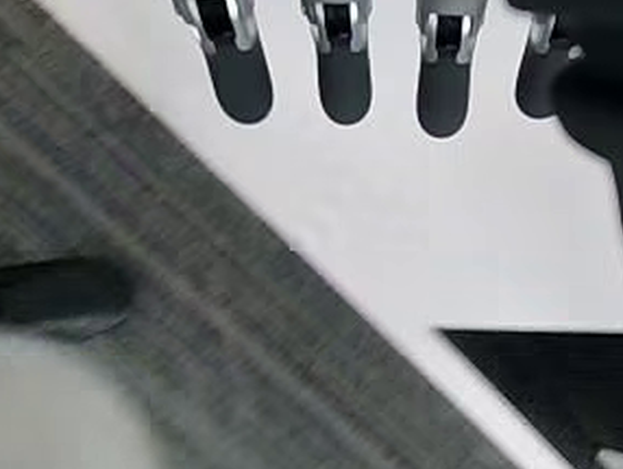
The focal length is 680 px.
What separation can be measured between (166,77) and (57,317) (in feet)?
0.71

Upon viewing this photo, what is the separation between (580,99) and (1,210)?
2.035 feet

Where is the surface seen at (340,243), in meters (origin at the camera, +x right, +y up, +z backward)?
(0.024, -0.007, -0.575)

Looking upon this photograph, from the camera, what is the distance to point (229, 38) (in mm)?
159

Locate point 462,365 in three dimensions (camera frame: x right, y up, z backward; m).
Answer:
(0.135, -0.118, -0.598)

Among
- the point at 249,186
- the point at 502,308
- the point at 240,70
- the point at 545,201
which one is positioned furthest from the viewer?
the point at 249,186

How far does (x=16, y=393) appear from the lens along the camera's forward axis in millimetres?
203

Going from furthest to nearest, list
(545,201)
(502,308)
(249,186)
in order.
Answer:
(249,186)
(502,308)
(545,201)

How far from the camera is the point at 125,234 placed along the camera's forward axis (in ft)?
2.10

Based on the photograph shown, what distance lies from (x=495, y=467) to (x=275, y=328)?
0.29 meters

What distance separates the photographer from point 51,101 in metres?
0.64

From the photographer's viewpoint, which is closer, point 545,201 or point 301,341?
point 545,201

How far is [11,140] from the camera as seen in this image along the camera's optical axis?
2.045 feet

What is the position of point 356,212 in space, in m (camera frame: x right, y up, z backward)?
(0.032, 0.016, -0.497)

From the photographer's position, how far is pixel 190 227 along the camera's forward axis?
2.147ft

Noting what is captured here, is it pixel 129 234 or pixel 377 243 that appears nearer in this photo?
pixel 377 243

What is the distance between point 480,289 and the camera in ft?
1.46

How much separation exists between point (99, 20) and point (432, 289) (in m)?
0.33

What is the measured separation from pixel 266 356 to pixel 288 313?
0.05 meters

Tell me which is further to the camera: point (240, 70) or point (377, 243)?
point (377, 243)

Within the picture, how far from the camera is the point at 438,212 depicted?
15.67 inches

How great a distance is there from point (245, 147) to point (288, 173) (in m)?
0.05

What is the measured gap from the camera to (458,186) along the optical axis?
0.36 meters
